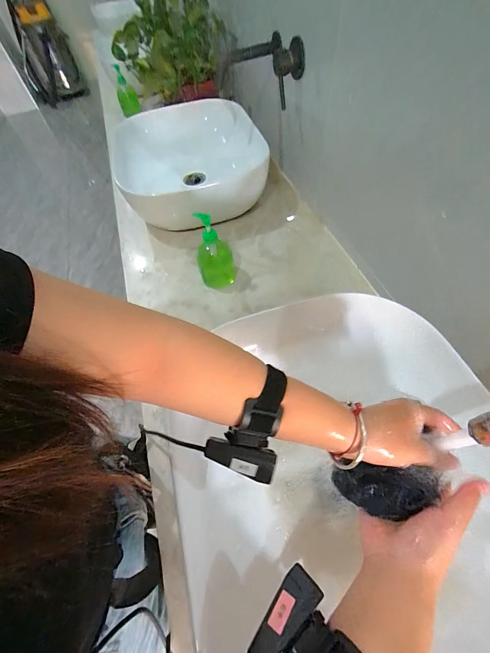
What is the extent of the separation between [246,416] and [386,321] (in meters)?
0.298

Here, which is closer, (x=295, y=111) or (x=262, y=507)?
(x=262, y=507)

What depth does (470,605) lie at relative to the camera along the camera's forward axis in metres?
0.320

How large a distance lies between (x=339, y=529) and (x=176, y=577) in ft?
0.737

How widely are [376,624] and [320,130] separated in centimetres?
94.1

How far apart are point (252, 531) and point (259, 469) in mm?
165

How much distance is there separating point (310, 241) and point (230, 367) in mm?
527

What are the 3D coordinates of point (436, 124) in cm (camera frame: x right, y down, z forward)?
(49.1, -51.8, 73.6)

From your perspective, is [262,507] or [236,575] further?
[262,507]

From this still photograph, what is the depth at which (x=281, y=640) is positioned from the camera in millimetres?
213

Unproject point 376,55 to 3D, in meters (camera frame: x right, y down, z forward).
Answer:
(0.281, -0.579, 0.613)

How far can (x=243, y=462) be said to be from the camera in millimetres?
272

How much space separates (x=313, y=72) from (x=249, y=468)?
2.678ft

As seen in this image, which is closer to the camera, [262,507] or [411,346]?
[262,507]

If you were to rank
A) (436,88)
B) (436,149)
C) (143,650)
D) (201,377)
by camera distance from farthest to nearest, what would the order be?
(436,149) > (436,88) > (143,650) > (201,377)

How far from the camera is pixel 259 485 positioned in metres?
0.407

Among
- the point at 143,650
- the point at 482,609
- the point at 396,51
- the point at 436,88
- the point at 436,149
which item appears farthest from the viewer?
the point at 436,149

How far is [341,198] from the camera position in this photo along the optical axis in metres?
0.878

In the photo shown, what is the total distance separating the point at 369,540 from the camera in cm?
26.8

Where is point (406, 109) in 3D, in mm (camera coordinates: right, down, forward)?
(408, -549, 728)

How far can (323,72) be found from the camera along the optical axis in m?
0.651

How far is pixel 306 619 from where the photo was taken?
21.9 centimetres

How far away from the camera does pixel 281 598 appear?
23.2cm
